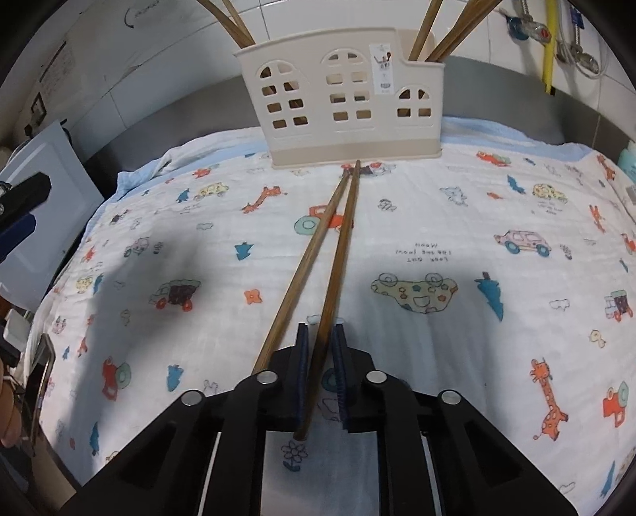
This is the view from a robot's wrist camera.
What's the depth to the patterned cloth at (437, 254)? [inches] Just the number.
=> 5.8
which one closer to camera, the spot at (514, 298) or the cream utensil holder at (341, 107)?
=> spot at (514, 298)
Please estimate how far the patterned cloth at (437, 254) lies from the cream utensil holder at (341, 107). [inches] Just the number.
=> 6.2
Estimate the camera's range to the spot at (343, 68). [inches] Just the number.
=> 6.2
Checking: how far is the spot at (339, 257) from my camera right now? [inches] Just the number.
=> 6.2
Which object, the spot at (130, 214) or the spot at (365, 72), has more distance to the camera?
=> spot at (130, 214)
